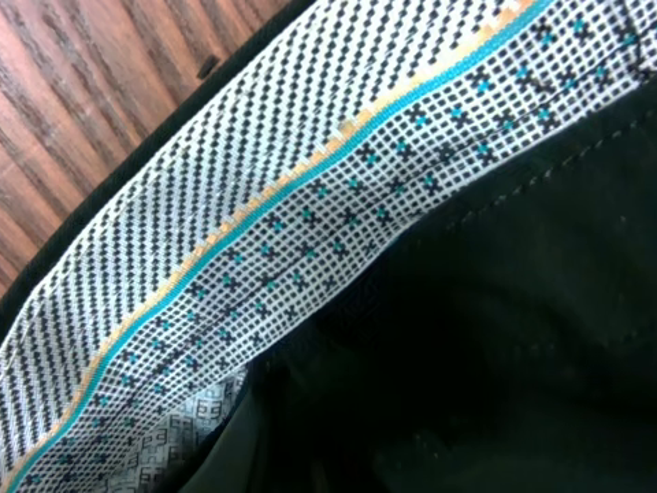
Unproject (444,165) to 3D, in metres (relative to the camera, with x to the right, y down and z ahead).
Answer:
(0.022, -0.015, 0.086)

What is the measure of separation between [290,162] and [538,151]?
0.160 feet

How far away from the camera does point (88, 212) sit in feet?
0.250

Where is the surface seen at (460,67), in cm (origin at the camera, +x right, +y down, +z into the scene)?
(2.2, -3.0, 7.7)

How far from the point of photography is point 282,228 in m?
0.084

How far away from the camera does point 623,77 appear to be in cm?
8.5

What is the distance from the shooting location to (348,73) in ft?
0.241

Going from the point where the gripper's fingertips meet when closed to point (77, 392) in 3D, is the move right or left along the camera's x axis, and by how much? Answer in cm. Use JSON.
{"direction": "left", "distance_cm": 4.5}

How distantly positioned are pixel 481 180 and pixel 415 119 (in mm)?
20

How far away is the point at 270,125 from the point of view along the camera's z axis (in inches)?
2.95

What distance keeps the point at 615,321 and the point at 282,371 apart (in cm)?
7.7

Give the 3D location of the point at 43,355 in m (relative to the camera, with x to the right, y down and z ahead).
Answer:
(-0.059, 0.022, 0.086)

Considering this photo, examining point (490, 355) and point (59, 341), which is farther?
point (490, 355)

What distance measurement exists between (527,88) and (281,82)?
0.044 metres

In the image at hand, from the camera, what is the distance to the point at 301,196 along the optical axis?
0.082 metres

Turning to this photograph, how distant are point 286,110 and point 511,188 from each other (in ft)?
0.160

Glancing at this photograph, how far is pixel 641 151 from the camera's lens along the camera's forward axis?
0.300ft

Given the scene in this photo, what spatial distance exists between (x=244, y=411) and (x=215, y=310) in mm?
23

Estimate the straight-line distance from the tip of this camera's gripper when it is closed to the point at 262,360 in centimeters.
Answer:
1.1

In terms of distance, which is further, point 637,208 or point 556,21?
point 637,208

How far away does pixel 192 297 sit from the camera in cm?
8.8

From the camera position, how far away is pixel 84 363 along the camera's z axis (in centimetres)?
8.9

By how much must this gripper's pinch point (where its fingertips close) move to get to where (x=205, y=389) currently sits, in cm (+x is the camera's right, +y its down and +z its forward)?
(-1.9, -0.2, 0.3)
